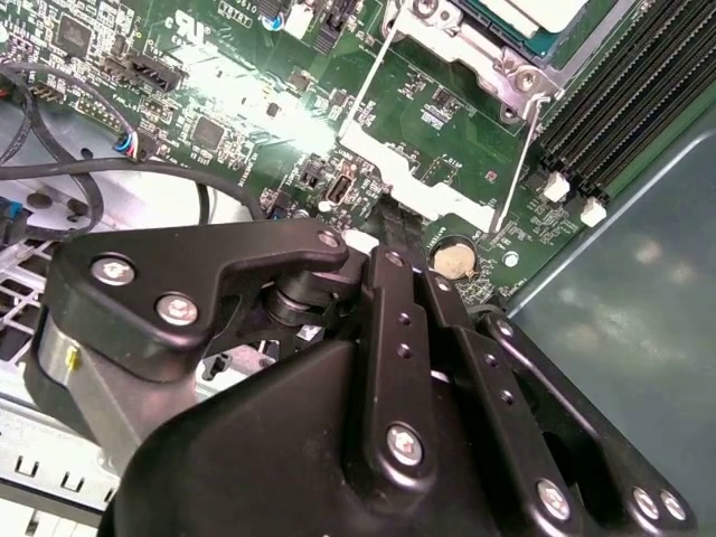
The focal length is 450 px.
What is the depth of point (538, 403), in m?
0.104
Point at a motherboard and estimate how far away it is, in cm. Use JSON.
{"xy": [500, 118], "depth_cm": 17.6}
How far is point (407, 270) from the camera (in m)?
0.119
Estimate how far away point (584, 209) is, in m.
0.181
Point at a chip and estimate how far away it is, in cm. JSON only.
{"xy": [73, 38], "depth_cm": 16.8}
